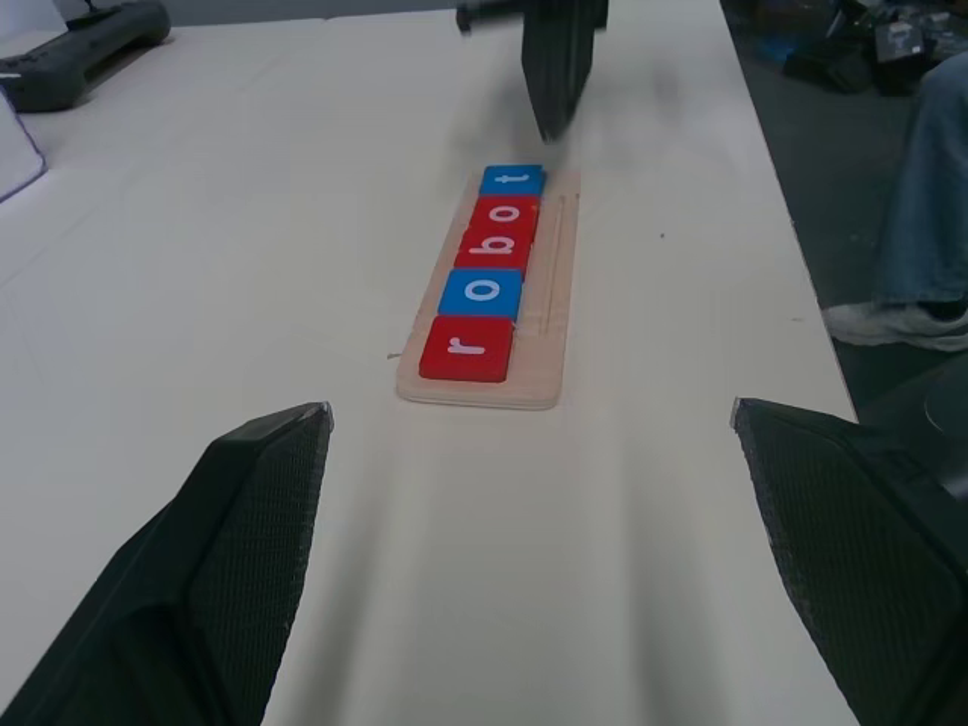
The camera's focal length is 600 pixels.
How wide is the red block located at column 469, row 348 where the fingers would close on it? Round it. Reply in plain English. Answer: About 3 cm, judging by the image.
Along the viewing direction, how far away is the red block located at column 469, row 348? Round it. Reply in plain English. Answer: Looks like 22 cm.
